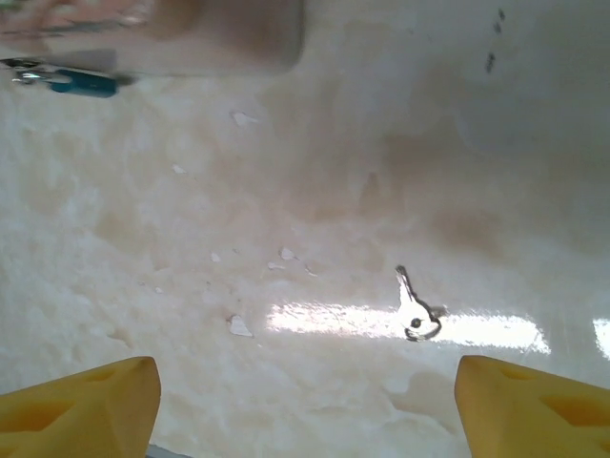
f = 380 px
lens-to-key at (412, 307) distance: 16.9cm
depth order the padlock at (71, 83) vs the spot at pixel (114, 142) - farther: The spot at pixel (114, 142)
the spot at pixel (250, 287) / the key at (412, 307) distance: 8.8cm
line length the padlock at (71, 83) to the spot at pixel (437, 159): 18.1cm
